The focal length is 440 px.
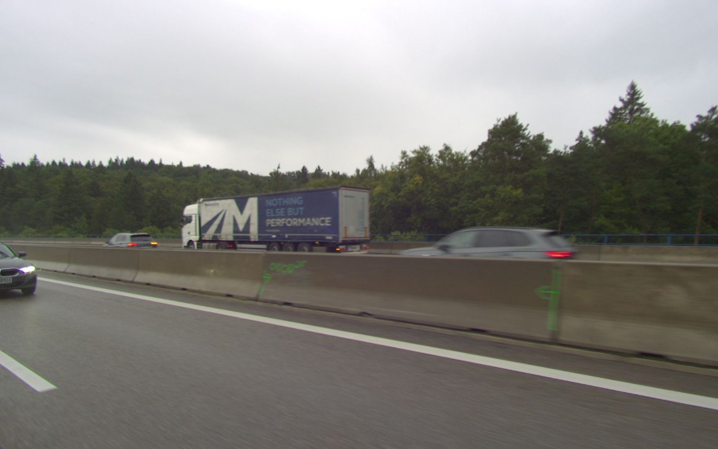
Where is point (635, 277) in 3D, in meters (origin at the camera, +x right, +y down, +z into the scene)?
(3.16, 0.60, 5.16)

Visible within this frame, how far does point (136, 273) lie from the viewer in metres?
13.2

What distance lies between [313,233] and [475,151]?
69.5ft

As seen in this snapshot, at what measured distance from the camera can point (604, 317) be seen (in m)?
5.32

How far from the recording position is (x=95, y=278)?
48.4ft

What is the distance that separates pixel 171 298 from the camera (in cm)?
1101

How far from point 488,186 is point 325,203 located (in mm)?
18778

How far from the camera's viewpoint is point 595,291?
537 centimetres

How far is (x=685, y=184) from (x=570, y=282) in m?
45.6

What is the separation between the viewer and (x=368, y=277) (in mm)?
7546

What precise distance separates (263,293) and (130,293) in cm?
509

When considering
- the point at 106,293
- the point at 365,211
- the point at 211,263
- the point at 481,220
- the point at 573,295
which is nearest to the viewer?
the point at 573,295

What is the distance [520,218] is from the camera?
3530 centimetres

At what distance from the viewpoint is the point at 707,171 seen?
1382 inches

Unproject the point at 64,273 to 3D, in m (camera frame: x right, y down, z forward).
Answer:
(-11.43, 1.86, 16.76)

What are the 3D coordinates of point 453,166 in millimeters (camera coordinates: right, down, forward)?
(9963, -5917, 47270)

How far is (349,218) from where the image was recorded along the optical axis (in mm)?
23156

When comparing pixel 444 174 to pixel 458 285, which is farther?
pixel 444 174

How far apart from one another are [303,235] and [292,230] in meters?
1.09

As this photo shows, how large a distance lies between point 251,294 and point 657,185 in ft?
121

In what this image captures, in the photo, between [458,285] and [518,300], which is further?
[458,285]

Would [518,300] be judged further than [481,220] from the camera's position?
No

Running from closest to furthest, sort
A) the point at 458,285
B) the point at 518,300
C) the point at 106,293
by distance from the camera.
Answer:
the point at 518,300
the point at 458,285
the point at 106,293
